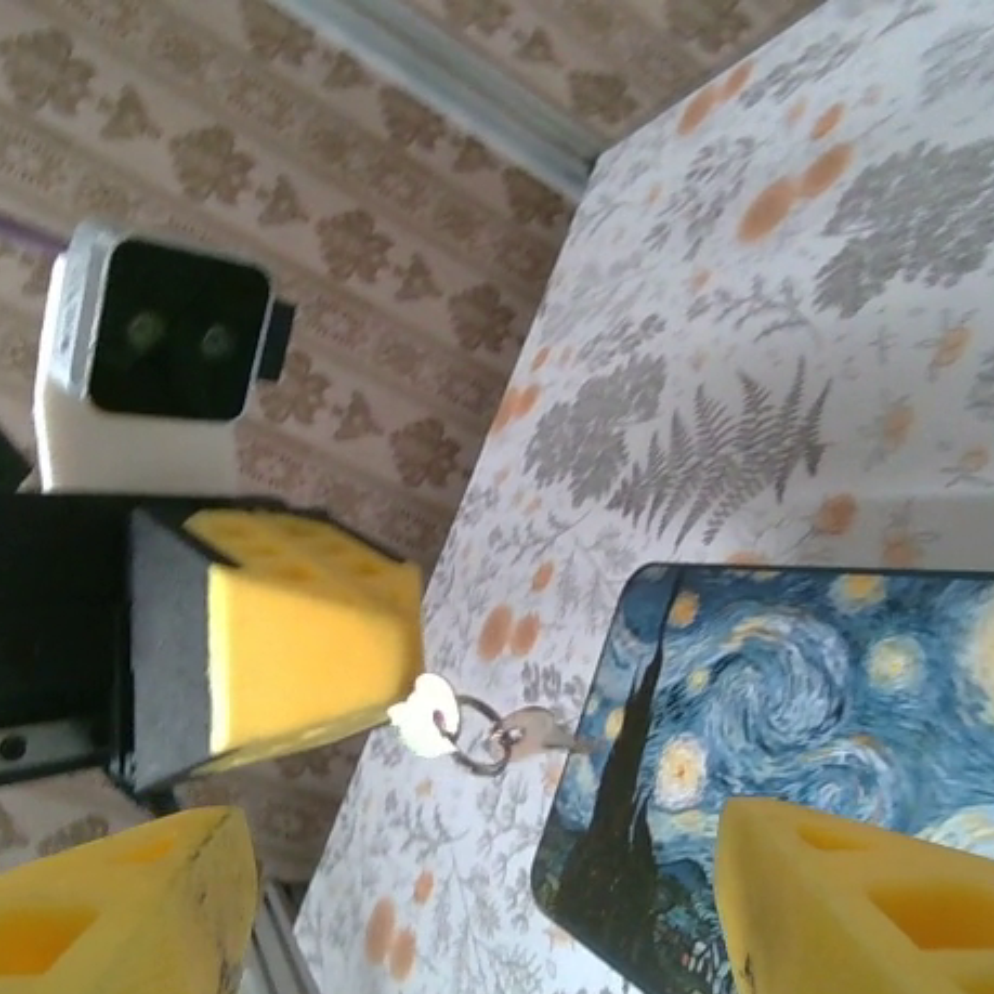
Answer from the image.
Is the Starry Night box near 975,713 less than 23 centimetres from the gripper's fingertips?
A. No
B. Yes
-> B. Yes
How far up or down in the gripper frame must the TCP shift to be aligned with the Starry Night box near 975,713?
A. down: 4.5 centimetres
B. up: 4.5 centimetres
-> A. down: 4.5 centimetres
